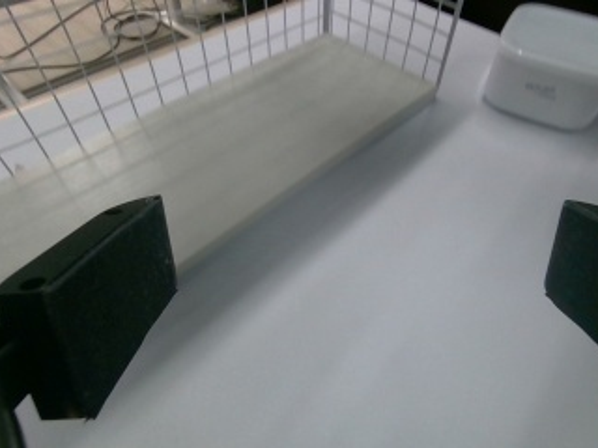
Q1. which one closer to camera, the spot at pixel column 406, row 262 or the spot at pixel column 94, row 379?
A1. The spot at pixel column 94, row 379.

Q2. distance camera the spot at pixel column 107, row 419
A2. 8.5 inches.

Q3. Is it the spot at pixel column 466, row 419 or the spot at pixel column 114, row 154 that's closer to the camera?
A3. The spot at pixel column 466, row 419.

